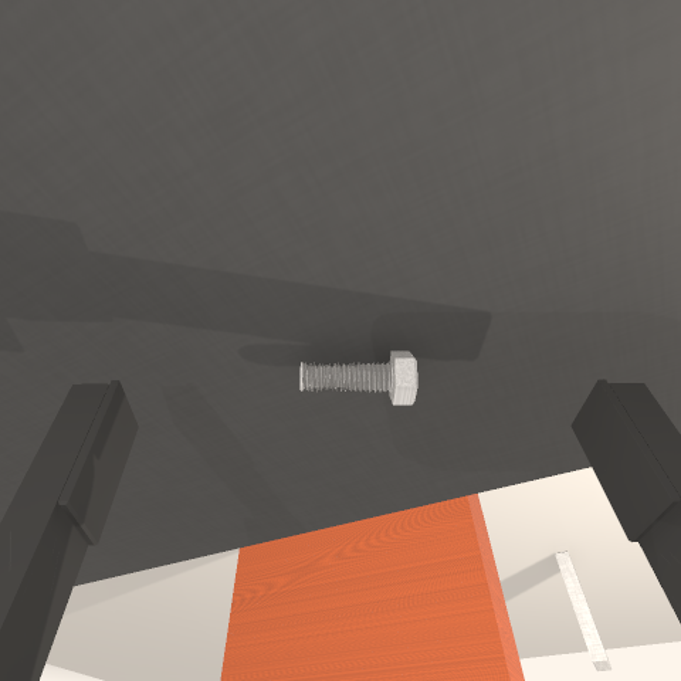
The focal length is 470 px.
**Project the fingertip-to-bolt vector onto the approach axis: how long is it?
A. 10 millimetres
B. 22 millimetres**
A

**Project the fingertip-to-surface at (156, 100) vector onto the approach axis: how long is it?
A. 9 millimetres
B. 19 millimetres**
B

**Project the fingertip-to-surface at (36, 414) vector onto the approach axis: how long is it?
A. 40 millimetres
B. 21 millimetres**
B

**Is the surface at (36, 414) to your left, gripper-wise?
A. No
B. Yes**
B

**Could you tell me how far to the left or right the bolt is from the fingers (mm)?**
3 millimetres to the right.

